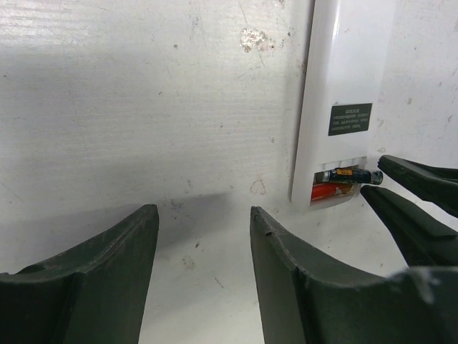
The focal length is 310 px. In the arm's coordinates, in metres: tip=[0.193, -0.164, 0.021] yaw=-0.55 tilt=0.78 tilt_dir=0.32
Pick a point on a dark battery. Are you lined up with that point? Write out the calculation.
Dark battery: pixel (348, 174)
Where the gripper would land if lowered vertically: (188, 200)
Offset right in the picture ~ 0.104 m
Offset up in the picture ~ 0.001 m
Picture right, in the arm's axes = (cos(yaw), sin(yaw)) = (cos(-0.55), sin(-0.55)) = (0.853, -0.523)
Picture up, in the arm's axes = (-sin(yaw), cos(yaw)) = (0.523, 0.853)
Move = offset right * picture right + offset up * picture up = 0.104 * (0.853, -0.523) + 0.001 * (0.523, 0.853) = (0.089, -0.054) m
Goal = tip + move = (0.193, -0.164) + (0.089, -0.054) = (0.282, -0.218) m
Distance to move = sqrt(0.089**2 + (-0.054)**2) = 0.104 m
Lined up (within 0.02 m)? 0.104 >= 0.02, so no
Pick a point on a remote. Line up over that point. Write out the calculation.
Remote: pixel (341, 71)
Where the gripper would land if lowered vertically: (188, 200)
Offset right in the picture ~ 0.084 m
Offset up in the picture ~ 0.064 m
Picture right, in the arm's axes = (cos(yaw), sin(yaw)) = (cos(-0.55), sin(-0.55)) = (0.853, -0.523)
Picture up, in the arm's axes = (-sin(yaw), cos(yaw)) = (0.523, 0.853)
Move = offset right * picture right + offset up * picture up = 0.084 * (0.853, -0.523) + 0.064 * (0.523, 0.853) = (0.105, 0.011) m
Goal = tip + move = (0.193, -0.164) + (0.105, 0.011) = (0.298, -0.153) m
Distance to move = sqrt(0.105**2 + 0.011**2) = 0.106 m
Lined up already (within 0.02 m)? 0.106 >= 0.02, so no
